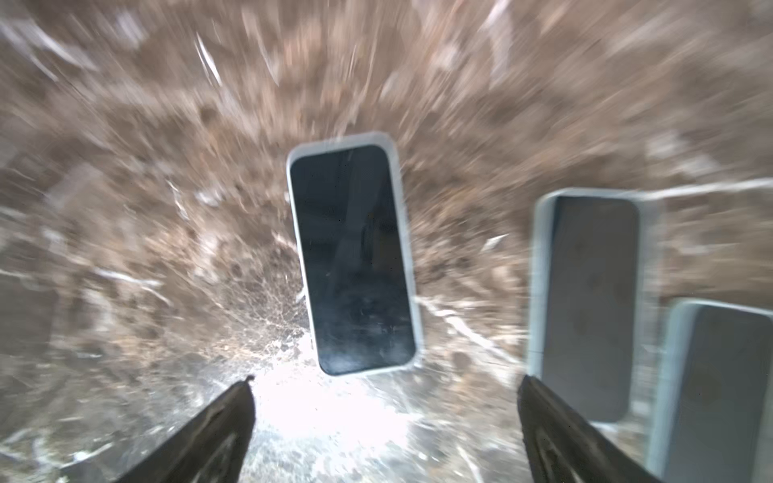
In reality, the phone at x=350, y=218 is 8 cm wide.
